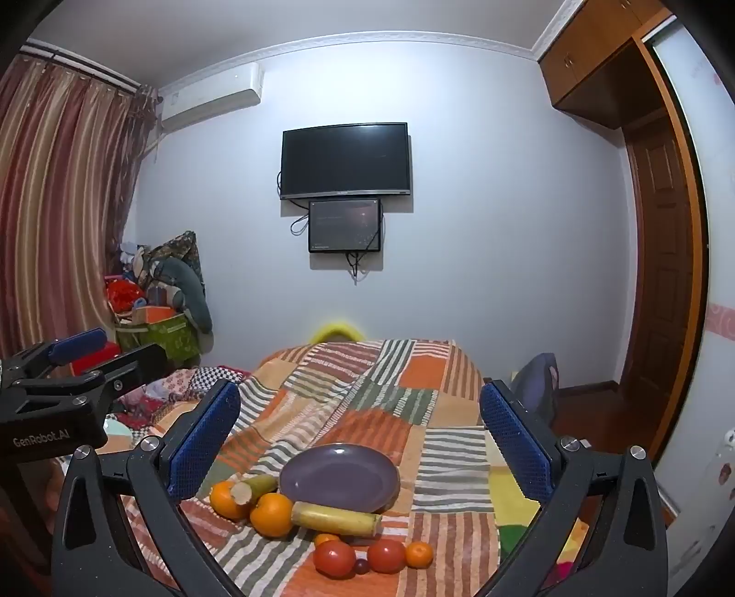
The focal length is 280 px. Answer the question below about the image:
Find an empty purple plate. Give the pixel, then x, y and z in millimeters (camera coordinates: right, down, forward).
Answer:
(338, 478), at (-34, 290, 410)

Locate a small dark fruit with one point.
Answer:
(361, 566)

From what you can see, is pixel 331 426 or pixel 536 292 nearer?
pixel 331 426

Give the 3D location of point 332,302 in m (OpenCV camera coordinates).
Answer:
(-0.154, -0.011, 1.620)

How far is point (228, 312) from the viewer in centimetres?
170.0

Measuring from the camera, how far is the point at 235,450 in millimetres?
460

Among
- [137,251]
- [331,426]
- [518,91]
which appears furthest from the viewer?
[137,251]

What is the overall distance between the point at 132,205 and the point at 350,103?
1.838 metres

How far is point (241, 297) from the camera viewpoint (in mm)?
1674

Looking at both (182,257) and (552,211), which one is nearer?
(552,211)

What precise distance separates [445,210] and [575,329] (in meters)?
1.173

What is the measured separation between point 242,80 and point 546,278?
90.83 inches

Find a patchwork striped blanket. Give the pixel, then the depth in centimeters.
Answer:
(367, 404), 65.6 centimeters

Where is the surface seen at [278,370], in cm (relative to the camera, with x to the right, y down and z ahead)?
(-22.6, 18.5, 76.0)

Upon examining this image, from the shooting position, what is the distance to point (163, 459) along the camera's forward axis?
0.062m

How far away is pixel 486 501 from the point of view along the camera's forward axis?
330 mm

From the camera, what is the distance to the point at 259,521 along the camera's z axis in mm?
268

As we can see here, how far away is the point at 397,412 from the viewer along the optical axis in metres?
0.620

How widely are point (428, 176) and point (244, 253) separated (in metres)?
1.176

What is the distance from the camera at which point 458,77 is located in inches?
50.86
